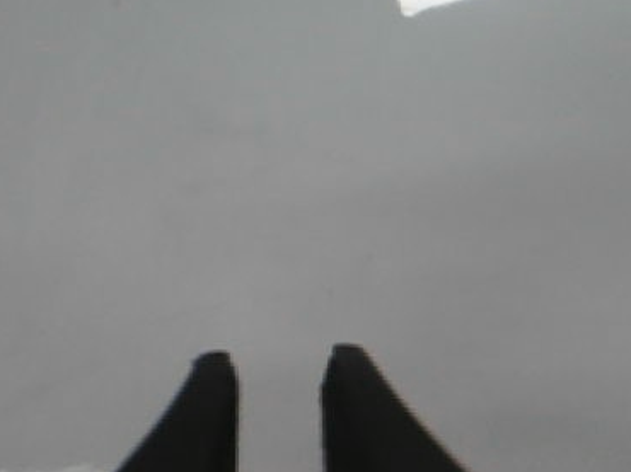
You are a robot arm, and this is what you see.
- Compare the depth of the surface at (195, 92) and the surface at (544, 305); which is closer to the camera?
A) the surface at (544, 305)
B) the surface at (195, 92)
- A
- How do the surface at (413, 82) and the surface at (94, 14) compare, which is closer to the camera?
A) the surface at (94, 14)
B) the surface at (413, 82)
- B
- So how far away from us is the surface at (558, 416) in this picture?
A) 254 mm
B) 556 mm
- A
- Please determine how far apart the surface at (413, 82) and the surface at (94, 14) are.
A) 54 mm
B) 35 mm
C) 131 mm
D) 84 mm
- C
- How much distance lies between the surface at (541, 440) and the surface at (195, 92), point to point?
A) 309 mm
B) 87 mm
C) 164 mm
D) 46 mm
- C
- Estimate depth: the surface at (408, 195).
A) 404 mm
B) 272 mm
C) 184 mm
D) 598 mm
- B
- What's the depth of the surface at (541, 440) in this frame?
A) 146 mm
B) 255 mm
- B
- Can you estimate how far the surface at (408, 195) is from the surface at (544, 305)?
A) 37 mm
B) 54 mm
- B
